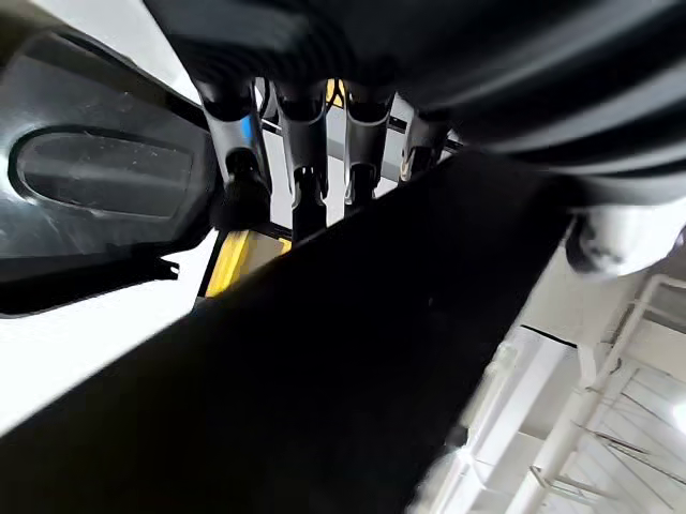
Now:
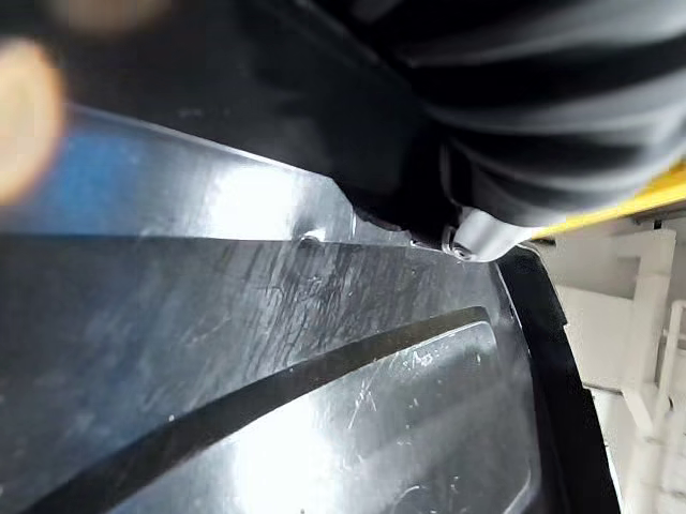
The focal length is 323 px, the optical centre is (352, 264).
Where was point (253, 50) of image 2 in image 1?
out of view
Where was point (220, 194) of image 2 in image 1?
out of view
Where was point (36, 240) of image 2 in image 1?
out of view
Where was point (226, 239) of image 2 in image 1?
out of view
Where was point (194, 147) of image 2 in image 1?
out of view
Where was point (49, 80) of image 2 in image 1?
out of view
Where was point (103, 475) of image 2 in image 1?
out of view
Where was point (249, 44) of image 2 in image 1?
out of view
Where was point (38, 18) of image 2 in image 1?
out of view
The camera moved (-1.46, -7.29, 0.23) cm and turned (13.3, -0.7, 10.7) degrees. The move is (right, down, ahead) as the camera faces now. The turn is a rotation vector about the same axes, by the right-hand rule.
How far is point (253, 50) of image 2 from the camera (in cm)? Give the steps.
In image 1: out of view, so can't triangulate
Depth ≈ 6.5 cm
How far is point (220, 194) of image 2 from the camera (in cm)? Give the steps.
In image 1: out of view, so can't triangulate
Depth ≈ 7.7 cm
